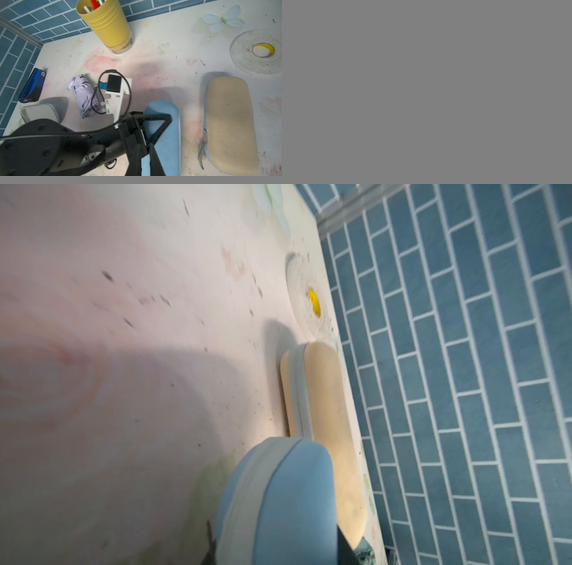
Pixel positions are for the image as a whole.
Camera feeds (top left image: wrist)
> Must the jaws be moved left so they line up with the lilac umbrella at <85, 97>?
yep
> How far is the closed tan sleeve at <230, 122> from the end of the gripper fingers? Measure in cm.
19.9
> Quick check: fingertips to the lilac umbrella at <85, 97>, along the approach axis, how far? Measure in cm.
22.2
